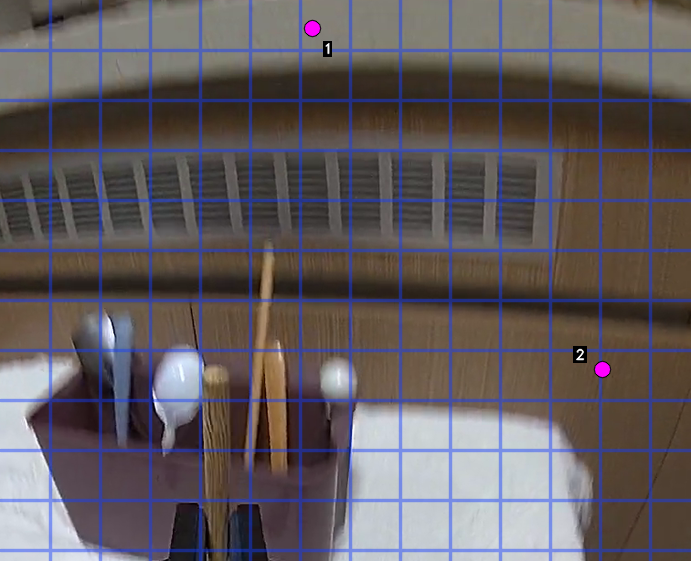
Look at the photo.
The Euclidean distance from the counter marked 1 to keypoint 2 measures 33.3 cm.
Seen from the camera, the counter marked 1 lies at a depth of 33.6 cm.
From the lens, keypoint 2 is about 42.7 cm away.
